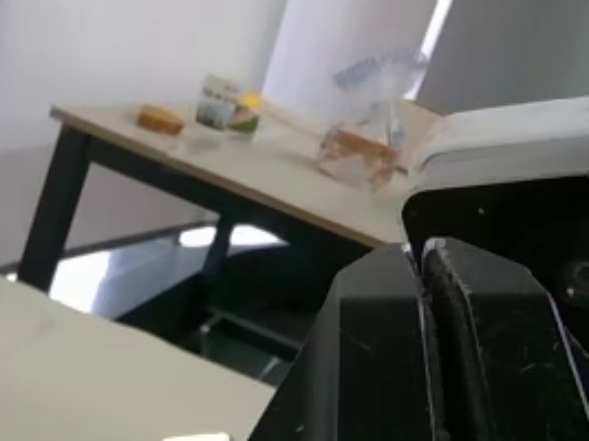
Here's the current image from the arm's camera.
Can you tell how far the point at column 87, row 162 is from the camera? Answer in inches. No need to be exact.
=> Roughly 54 in.
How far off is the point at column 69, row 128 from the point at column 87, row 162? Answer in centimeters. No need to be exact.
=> Roughly 6 cm.
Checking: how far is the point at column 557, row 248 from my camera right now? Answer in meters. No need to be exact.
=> Roughly 0.15 m.
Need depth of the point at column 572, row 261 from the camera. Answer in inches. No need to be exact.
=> Roughly 6 in.
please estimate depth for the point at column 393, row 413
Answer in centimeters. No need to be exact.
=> Roughly 6 cm.
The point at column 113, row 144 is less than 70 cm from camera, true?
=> No.
